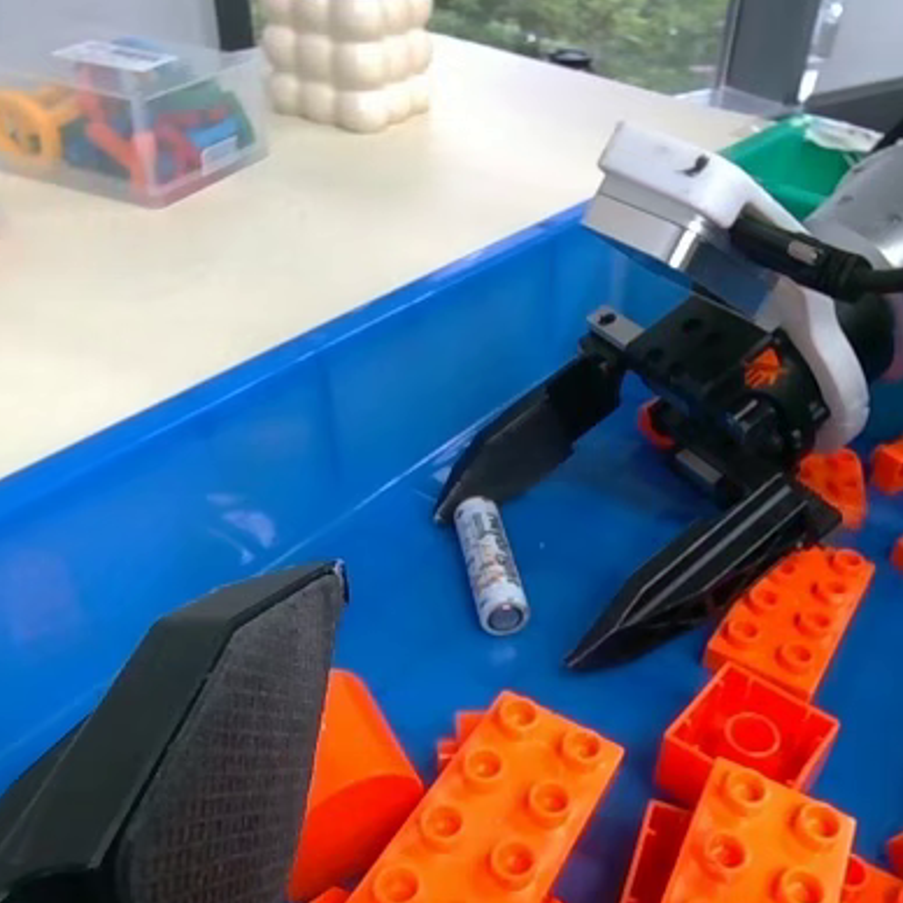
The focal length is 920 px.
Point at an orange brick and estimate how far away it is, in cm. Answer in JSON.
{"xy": [454, 890], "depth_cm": 17.3}
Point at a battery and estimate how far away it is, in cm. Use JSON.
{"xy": [496, 587], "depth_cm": 24.5}
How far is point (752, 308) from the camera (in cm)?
24.7
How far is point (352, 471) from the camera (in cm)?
27.5
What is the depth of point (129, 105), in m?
0.437
